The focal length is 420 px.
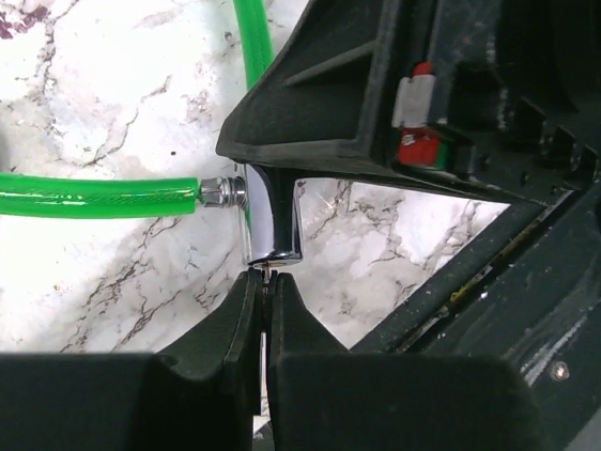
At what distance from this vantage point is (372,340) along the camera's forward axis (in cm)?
22.5

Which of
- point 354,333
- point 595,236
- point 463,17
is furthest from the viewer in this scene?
point 595,236

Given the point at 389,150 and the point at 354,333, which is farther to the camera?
the point at 354,333

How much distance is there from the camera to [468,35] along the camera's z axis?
6.6cm

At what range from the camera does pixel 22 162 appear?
16.7 centimetres

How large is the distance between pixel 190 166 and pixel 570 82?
14.9 cm

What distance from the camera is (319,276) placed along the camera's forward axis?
212 mm

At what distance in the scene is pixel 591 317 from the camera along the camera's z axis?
0.272 m

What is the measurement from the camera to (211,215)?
7.61 inches

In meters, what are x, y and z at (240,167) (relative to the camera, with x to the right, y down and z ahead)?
(-0.022, -0.021, 0.151)

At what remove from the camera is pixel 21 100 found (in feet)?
0.545

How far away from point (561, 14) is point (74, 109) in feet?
0.566

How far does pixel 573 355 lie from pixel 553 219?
88mm

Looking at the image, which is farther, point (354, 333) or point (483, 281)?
point (483, 281)

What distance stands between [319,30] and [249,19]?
55 millimetres

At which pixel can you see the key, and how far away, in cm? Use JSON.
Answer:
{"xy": [264, 274], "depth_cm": 14.1}

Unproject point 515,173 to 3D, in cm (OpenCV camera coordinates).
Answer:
(4.5, -1.1, 8.9)

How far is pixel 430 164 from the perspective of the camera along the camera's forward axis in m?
0.078
